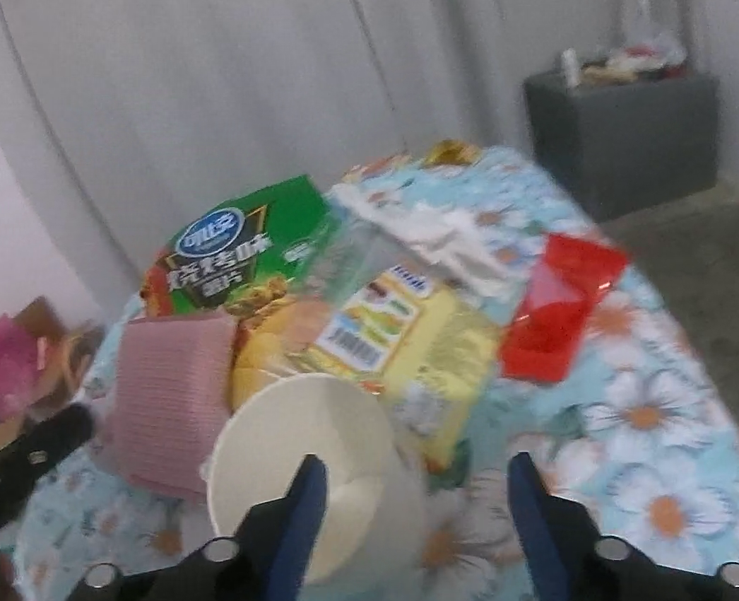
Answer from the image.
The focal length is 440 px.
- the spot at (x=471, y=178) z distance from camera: 35.9cm
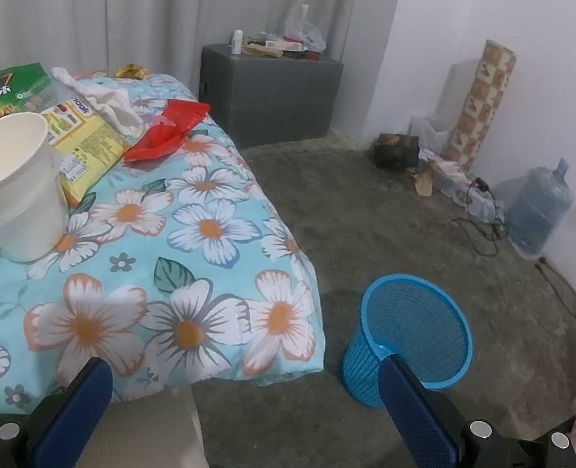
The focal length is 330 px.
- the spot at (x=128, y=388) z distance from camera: 12.8cm
